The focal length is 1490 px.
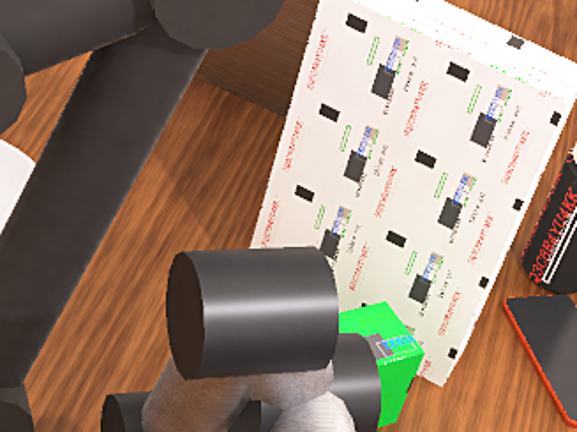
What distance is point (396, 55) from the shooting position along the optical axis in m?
1.045

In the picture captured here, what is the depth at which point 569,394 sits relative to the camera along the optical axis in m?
1.206

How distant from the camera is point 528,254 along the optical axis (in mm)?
1309

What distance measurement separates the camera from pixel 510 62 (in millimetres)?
1025

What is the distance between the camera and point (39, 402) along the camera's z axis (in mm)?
1087

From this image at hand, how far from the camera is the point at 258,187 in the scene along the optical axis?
4.353 feet

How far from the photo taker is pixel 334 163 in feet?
3.669
